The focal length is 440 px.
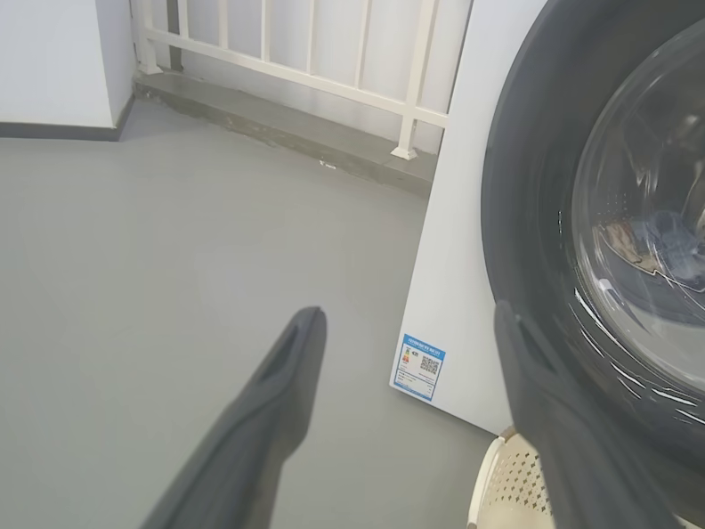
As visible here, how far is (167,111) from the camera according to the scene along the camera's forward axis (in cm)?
171.5

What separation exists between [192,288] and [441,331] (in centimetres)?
51.3

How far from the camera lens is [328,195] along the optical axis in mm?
1273

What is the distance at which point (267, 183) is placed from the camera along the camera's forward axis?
1298 millimetres

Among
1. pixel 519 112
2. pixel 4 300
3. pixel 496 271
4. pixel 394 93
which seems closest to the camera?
pixel 519 112

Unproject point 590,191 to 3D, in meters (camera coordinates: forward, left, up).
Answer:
(0.432, -0.256, 0.078)

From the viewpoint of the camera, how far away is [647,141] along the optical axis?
39.9 cm

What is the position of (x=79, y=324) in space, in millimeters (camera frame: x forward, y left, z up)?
(783, 445, -100)

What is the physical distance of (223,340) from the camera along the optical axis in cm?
77.2

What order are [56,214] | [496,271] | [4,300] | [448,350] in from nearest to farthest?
[496,271] → [448,350] → [4,300] → [56,214]

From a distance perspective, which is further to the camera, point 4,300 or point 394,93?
point 394,93

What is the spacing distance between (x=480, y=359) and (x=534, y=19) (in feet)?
1.350

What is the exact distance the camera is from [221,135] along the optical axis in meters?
1.565

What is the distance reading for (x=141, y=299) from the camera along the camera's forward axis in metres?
0.843

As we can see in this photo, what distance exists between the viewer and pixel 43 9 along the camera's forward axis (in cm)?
125.7

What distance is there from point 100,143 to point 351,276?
3.147 feet

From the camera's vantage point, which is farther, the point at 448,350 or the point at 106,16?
the point at 106,16

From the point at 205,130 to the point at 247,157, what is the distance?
26.2 centimetres

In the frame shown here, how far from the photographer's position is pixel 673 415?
1.386 feet

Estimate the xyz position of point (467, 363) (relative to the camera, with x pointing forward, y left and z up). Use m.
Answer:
(0.591, -0.163, -0.141)

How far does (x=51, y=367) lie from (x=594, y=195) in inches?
30.84

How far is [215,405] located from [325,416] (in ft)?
0.517

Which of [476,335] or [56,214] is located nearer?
[476,335]
